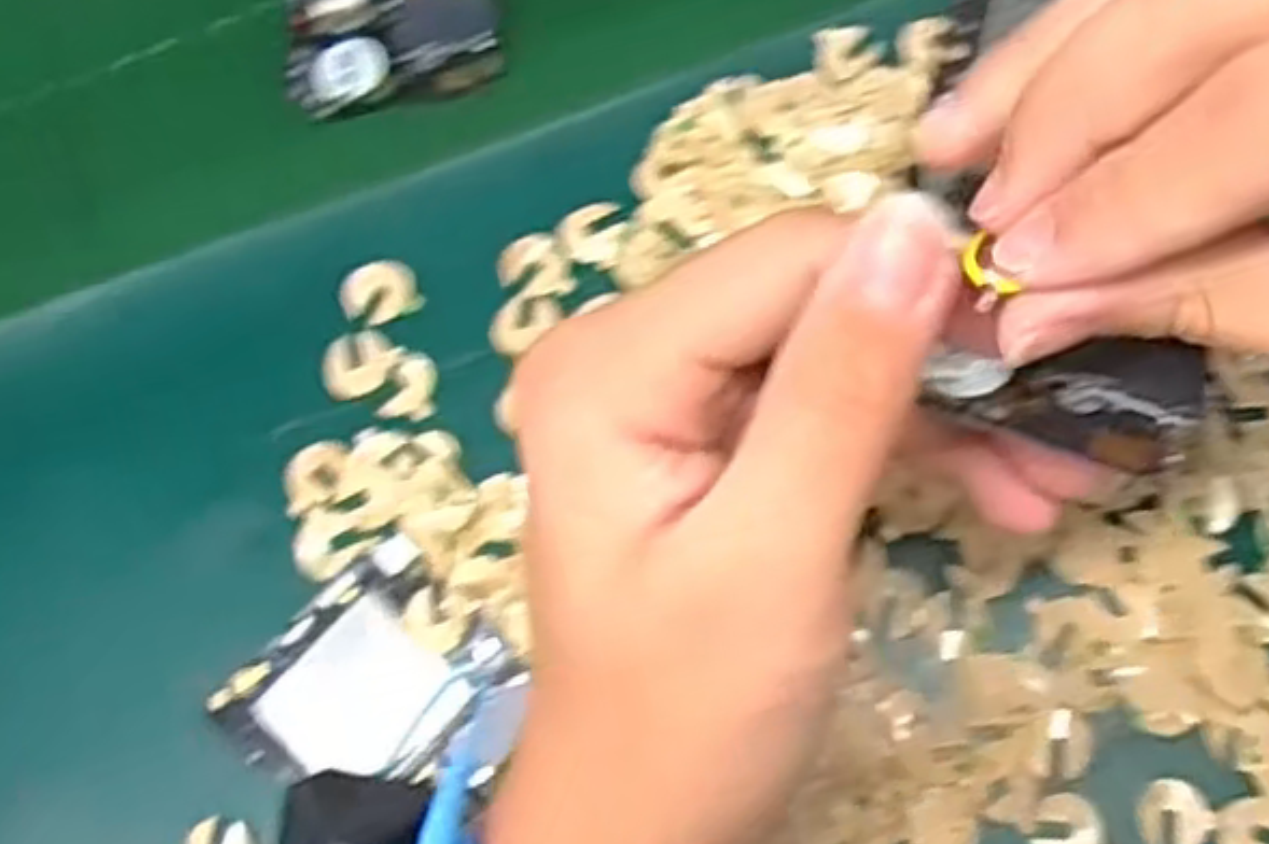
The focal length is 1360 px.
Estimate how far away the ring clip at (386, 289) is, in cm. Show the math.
Edges: (338, 299), (423, 299)
Actual span ≈ 2.4 cm
Apparent span = 423 - 338 = 85 px
Distance = focal length * actual span / apparent span = 1360 * 2.4 / 85 = 38.4 cm
